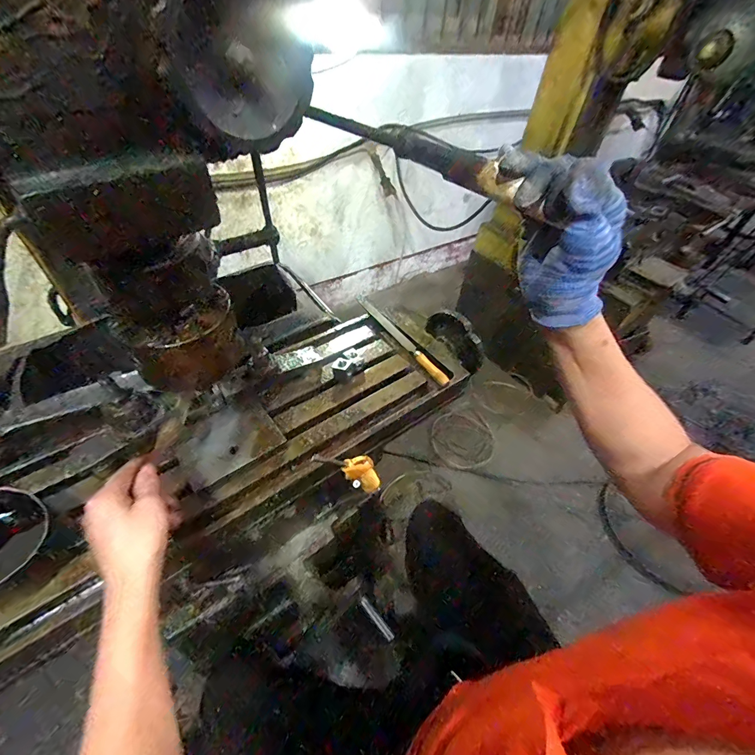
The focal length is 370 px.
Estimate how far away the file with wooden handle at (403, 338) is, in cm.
68.4
